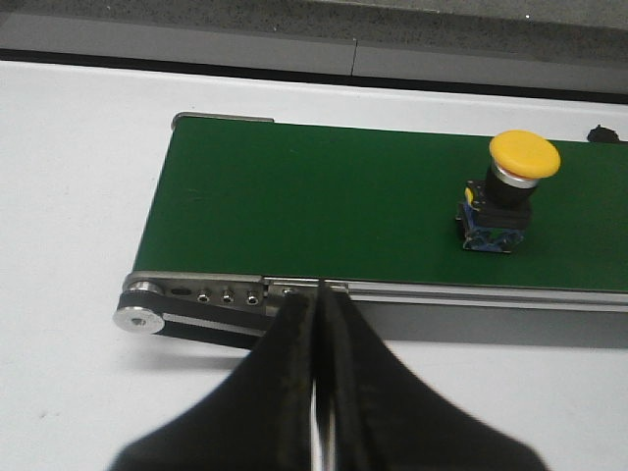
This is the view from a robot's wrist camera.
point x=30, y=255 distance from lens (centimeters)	36.1
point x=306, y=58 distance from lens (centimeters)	53.7
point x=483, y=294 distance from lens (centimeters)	29.9
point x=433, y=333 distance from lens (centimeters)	35.1
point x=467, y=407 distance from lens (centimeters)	31.8
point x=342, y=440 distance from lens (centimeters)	7.1
